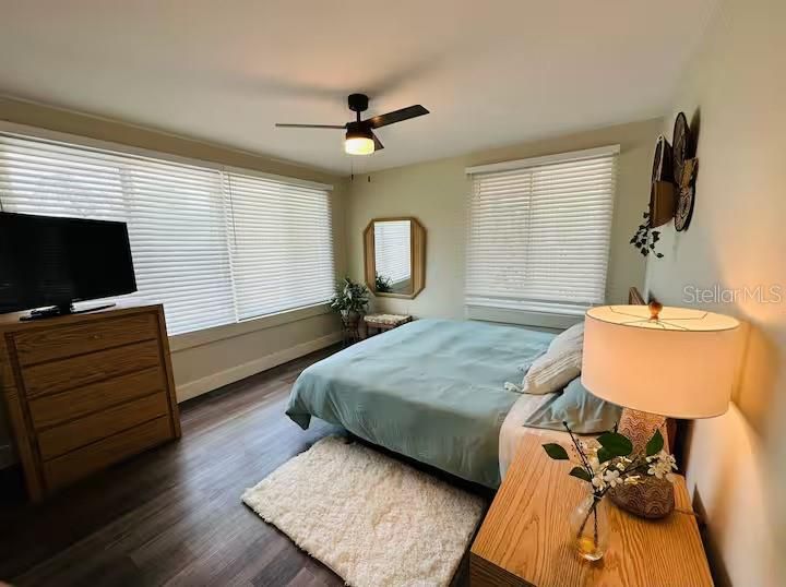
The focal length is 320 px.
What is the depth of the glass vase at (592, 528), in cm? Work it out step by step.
Opposite edges: (590, 495), (590, 562)
Actual size ≈ 17.4 cm
Apparent size = 562 - 495 = 67 px
Depth = focal length × actual size / apparent size = 320 × 17.4 / 67 = 83.1 cm
